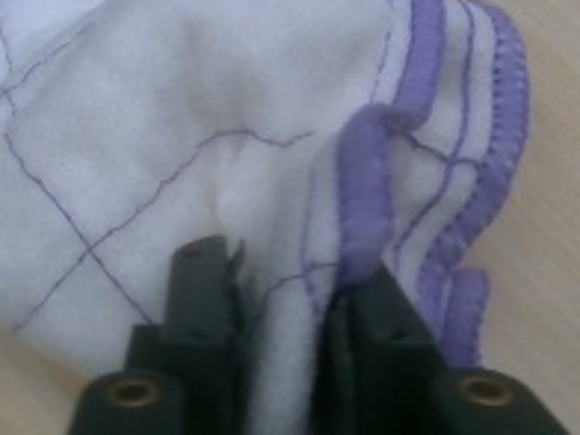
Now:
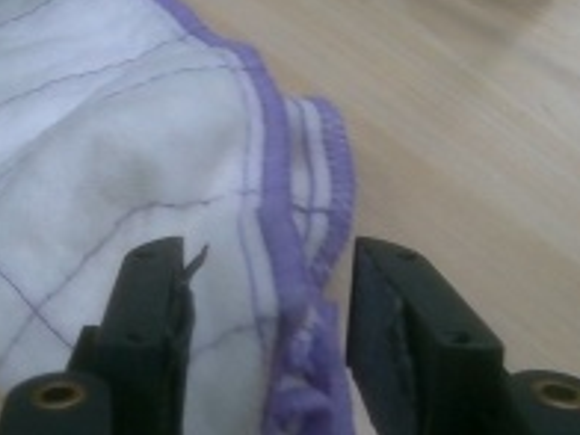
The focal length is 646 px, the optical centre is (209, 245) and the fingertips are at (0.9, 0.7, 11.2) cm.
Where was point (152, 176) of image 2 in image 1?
[253, 90]
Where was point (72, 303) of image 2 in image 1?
[140, 243]
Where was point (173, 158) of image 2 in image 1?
[285, 67]
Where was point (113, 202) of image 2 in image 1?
[200, 118]
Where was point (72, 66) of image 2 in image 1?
out of view
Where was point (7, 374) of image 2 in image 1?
[45, 327]
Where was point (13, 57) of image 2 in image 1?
out of view
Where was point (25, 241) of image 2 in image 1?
[83, 151]
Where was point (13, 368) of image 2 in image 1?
[53, 320]
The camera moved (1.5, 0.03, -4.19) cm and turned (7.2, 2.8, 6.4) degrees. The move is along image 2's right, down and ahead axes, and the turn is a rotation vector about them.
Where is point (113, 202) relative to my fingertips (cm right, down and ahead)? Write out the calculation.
Same point in image 1: (200, 118)
Lens distortion: small
Without the rotation = (200, 118) rotated by (-7.2, -2.8, -6.4) degrees = (159, 204)
Parallax in x = 159 - 113 = 46 px
Pixels from centre = 159 - 209 = -50 px
Depth = (focal length · move right - pixels from centre · move ahead) / parallax = (646 · 1.5 - (-50) · (-4.19)) / 46 = (969 - 209.5) / 46 = 759.5 / 46 = 16.5 cm
Right of the camera = (x - centre x) · depth / focal length = (113 - 209) · 16.5 / 646 = -2.5 cm
Down from the camera = (y - centre y) · depth / focal length = (202 - 245) · 16.5 / 646 = -1.1 cm
Offset = (right, down, depth) - fingertips = (-2.5, -1.1, 16.5) - (0.9, 0.7, 11.2) = (-3.4, -1.8, 5.3) cm
Would the fingertips close on that exact spot? no
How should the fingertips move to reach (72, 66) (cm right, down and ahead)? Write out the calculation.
Same point in image 1: out of view, so can't triangulate
Depth ≈ 22.2 cm
Right of the camera = (x - centre x) · depth / focal length = (72 - 209) · 22.2 / 646 = -4.7 cm
Down from the camera = (y - centre y) · depth / focal length = (66 - 245) · 22.2 / 646 = -6.2 cm
Offset = (right, down, depth) - fingertips = (-4.7, -6.2, 22.2) - (0.9, 0.7, 11.2) = (-5.6, -6.9, 11.0) cm
Would the fingertips close on that exact spot? no
